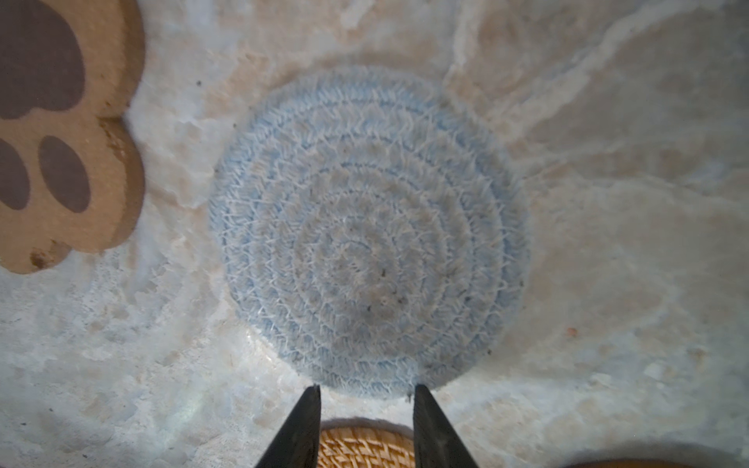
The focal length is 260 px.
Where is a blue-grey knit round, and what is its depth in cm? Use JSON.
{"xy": [368, 208], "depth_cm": 9.2}
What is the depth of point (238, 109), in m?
0.092
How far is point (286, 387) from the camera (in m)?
0.118
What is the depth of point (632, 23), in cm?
7.0
